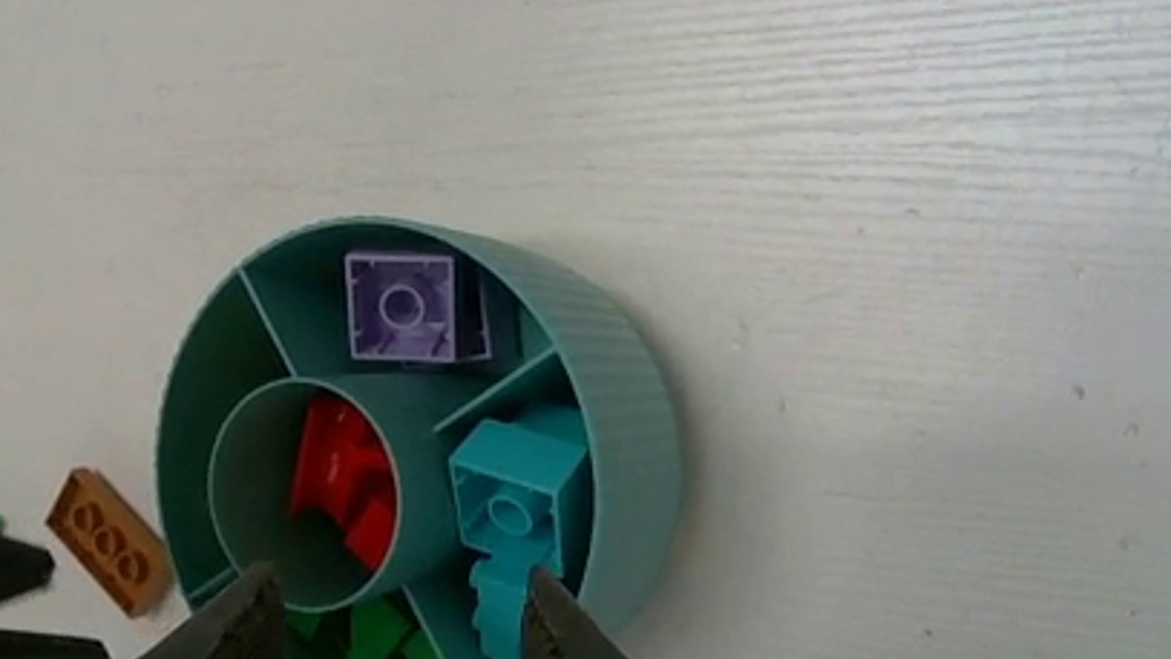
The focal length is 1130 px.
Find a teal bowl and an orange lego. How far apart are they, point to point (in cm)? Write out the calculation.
Teal bowl: pixel (294, 323), depth ≈ 33.5 cm
Orange lego: pixel (96, 525), depth ≈ 48.7 cm
Gap in the image plane ≈ 12.6 cm
Depth gap = 48.7 - 33.5 = 15.2 cm
Total distance = sqrt(gap in the image plane^2 + depth gap^2) = sqrt(12.6^2 + 15.2^2) = 19.7 cm
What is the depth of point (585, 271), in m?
0.379
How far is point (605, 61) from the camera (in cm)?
37.0
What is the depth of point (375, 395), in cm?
29.6
